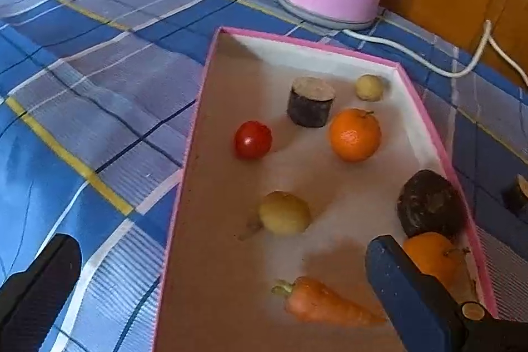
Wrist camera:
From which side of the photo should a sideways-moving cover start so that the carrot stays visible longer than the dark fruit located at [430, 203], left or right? right
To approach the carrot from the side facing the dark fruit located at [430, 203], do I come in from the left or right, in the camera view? right
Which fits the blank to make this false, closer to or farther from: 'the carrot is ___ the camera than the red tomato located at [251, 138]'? farther from
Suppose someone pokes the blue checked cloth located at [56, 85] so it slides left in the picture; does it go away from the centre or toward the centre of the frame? away from the centre
